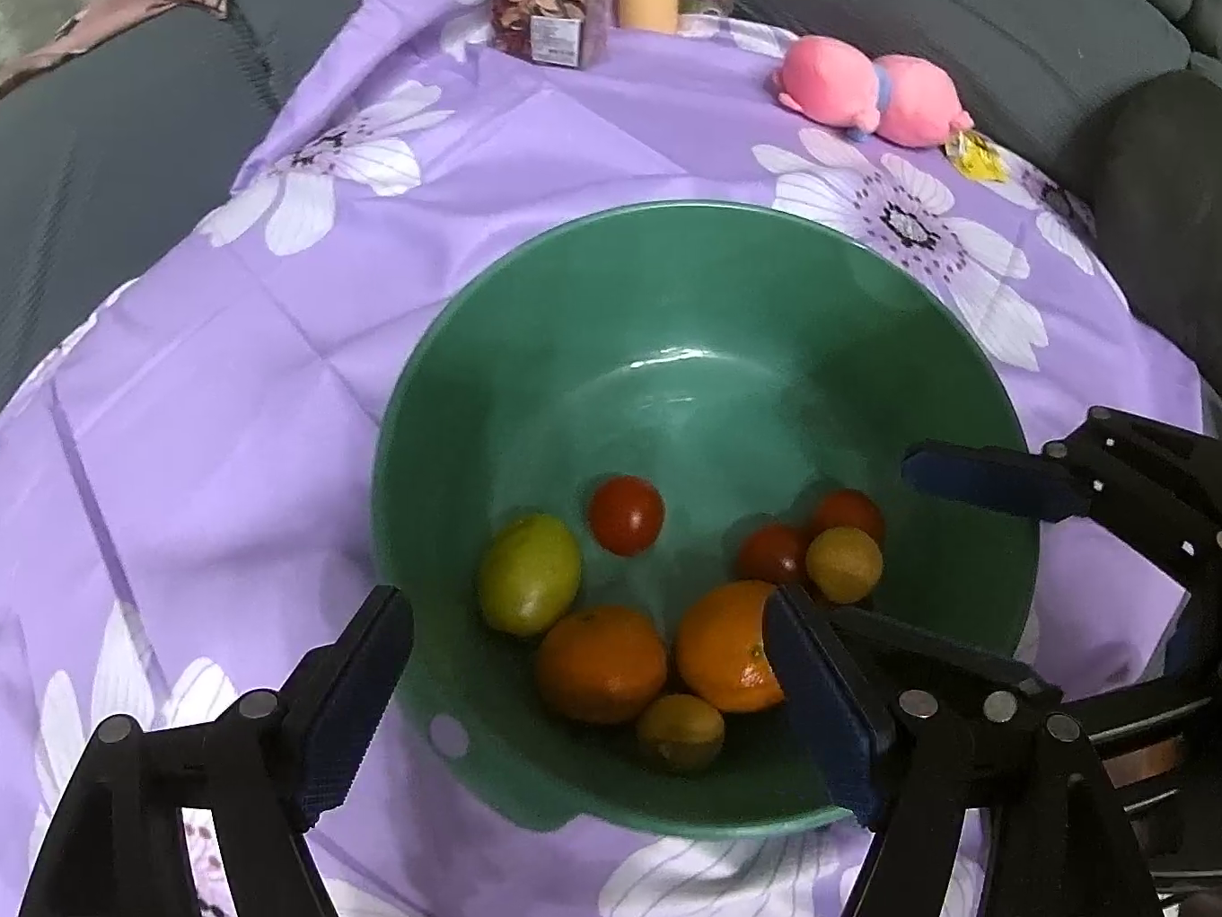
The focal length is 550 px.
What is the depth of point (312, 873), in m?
0.04
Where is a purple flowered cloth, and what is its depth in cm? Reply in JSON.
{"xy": [235, 413], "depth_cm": 23.7}
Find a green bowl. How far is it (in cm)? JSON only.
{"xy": [685, 277], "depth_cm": 20.9}
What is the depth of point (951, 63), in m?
0.38
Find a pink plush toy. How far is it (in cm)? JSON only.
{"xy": [874, 84], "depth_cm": 34.6}
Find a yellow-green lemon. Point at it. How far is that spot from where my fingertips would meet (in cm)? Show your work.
Where the fingertips would meet: at (591, 586), depth ≈ 13.1 cm
Yellow-green lemon: at (527, 574), depth ≈ 17.5 cm
Forward = object depth - fingertip depth = 17.5 - 13.1 = 4.4 cm
Right of the fingertips ≈ -2.1 cm
Down from the fingertips ≈ 0.8 cm
Straight-line distance = sqrt(forward^2 + right^2 + down^2) = sqrt(4.4^2 + (-2.1)^2 + 0.8^2) = 4.9 cm
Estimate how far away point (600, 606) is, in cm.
17.6
